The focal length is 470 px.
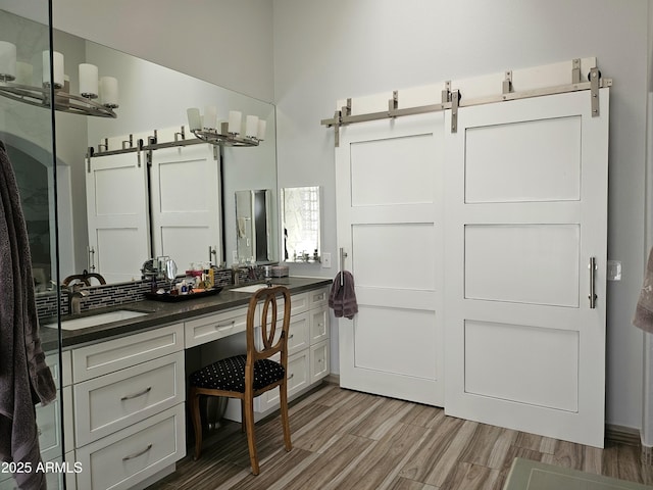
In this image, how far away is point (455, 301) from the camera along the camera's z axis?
10.1 ft

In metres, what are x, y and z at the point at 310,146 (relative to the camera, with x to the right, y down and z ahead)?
(-0.13, -0.79, 3.75)

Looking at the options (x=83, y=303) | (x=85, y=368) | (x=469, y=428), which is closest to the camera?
(x=85, y=368)

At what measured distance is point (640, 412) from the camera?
2.68 metres

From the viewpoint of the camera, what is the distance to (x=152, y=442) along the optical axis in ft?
7.34

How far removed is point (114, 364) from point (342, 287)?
1.82 meters

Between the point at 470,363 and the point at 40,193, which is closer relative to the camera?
the point at 40,193

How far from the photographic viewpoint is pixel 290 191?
385 cm

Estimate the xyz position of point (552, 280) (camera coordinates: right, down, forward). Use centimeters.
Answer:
(134, 21, 278)

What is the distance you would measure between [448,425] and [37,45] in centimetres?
286

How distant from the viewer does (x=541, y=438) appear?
2.78 meters

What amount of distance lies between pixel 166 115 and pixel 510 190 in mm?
2171

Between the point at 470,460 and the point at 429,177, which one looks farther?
the point at 429,177

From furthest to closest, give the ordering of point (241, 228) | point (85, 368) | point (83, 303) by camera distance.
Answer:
1. point (241, 228)
2. point (83, 303)
3. point (85, 368)

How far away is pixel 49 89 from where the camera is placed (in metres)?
1.24

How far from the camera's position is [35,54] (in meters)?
1.22

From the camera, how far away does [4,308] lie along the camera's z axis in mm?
1162

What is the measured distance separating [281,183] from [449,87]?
5.07 ft

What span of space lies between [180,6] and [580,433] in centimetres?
362

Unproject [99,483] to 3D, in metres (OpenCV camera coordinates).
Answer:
(-0.97, 1.02, 2.00)

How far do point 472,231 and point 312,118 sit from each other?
62.1 inches

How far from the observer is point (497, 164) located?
290 centimetres

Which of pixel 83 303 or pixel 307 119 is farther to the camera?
pixel 307 119
